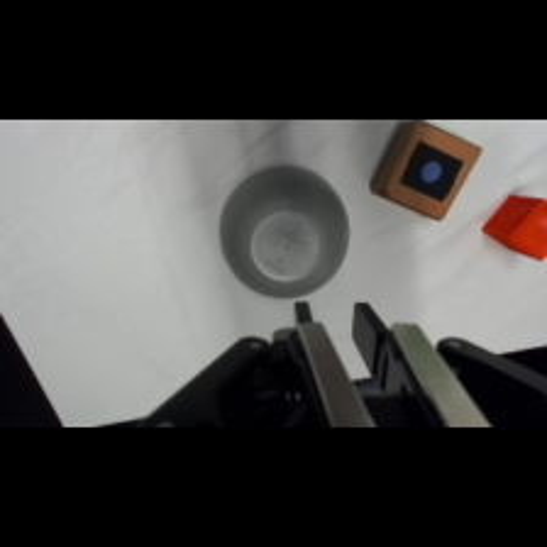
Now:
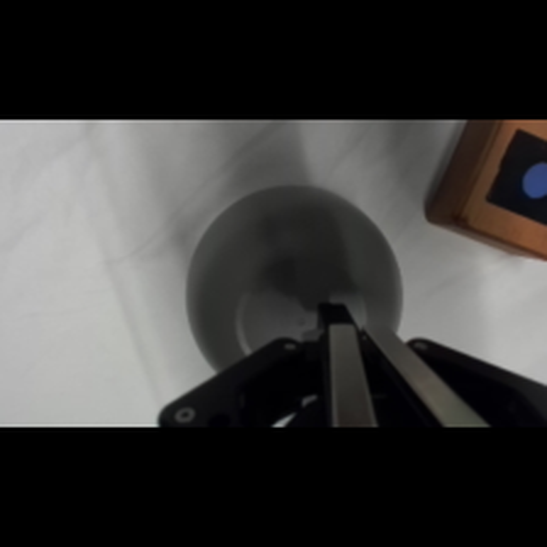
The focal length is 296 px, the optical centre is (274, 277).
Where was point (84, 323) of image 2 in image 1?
[155, 247]
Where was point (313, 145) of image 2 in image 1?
[301, 140]
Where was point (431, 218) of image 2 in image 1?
[372, 190]
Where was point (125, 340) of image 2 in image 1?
[179, 259]
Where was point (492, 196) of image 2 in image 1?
[402, 180]
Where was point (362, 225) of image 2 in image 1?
[328, 193]
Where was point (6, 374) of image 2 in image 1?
[106, 277]
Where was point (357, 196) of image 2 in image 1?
[328, 174]
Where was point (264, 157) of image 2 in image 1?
[271, 147]
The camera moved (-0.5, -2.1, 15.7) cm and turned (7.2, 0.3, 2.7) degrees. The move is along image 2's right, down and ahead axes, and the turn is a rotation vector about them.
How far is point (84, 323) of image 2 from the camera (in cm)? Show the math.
In image 1: (155, 247)
Lens distortion: small
Corrected for the turn = (155, 247) rotated by (-7.2, -0.3, -2.7) degrees = (153, 290)
Parallax in x = 153 - 84 = 69 px
Pixels from centre = 153 - 274 = -121 px
Depth = (focal length * move right - pixels from centre * move ahead) / parallax = (296 * (-0.5) - (-121) * 15.7) / 69 = (-148 - (-1899.7)) / 69 = 1751.7 / 69 = 25.4 cm
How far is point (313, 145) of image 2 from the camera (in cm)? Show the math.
In image 1: (301, 140)
Lens distortion: small
Corrected for the turn = (301, 140) rotated by (-7.2, -0.3, -2.7) degrees = (293, 182)
Parallax in y = 182 - 145 = 37 px
Pixels from centre = 182 - 277 = -95 px
Depth = (focal length * move down - pixels from centre * move ahead) / parallax = (296 * (-2.1) - (-95) * 15.7) / 37 = (-621.6 - (-1491.5)) / 37 = 869.9 / 37 = 23.5 cm
